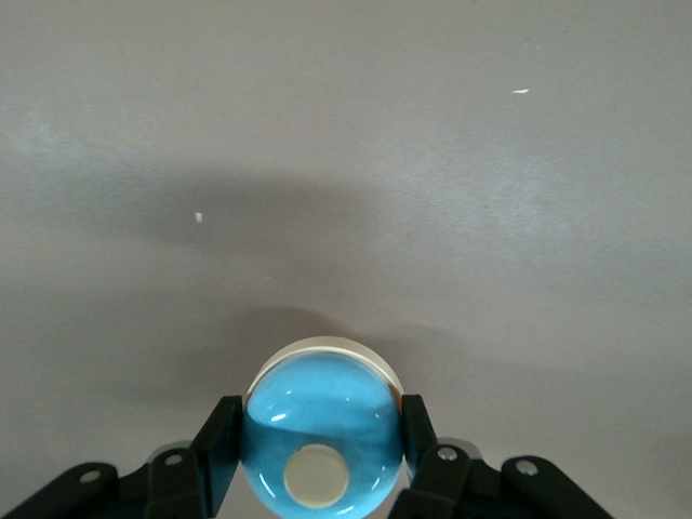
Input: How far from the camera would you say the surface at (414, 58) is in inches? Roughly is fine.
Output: 8 in
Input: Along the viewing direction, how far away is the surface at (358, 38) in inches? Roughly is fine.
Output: 8 in
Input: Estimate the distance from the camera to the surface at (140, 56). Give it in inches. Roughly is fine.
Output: 8 in
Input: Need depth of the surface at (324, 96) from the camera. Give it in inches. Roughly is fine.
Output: 8 in
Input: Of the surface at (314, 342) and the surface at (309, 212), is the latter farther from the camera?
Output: yes
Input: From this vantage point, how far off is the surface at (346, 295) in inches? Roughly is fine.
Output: 8 in
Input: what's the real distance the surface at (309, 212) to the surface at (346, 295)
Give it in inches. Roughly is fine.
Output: 2 in
